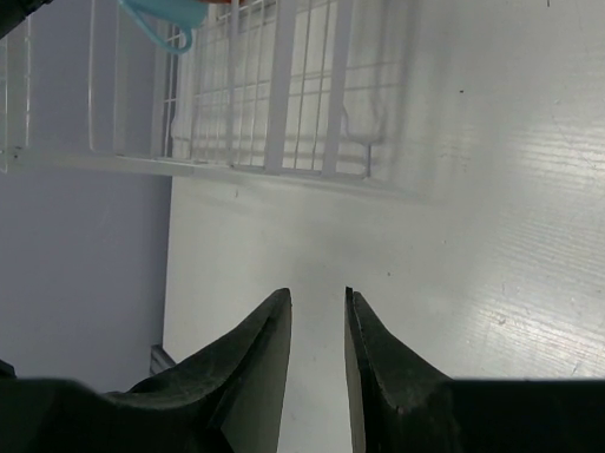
the depth at pixel 349,446? Tell me briefly.

435 millimeters, roughly.

Is pixel 224,427 more in the foreground than pixel 363,224? Reply YES or NO.

YES

Pixel 565,293 is how far from the camera? Answer in a sentence.

The depth is 275 millimeters.

need distance pixel 224,427 to pixel 576,445
Tell me briefly.

roughly 52 millimeters

What's the depth of pixel 565,404 in this frame? Answer in a sentence.

Pixel 565,404 sits about 31 millimeters away.

I'm trying to tell which is farther from the camera, pixel 10,236 or pixel 576,445. Tell me briefly.

Looks like pixel 10,236.

